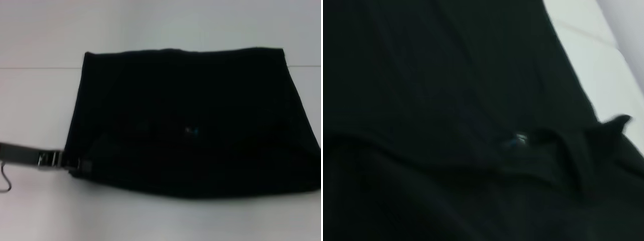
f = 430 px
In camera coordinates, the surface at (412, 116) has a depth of 31 centimeters.
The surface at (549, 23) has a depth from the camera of 62 centimeters.
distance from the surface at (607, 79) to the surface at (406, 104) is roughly 50 centimeters
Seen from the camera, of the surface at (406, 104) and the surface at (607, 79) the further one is the surface at (607, 79).
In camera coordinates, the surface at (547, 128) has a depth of 46 centimeters.
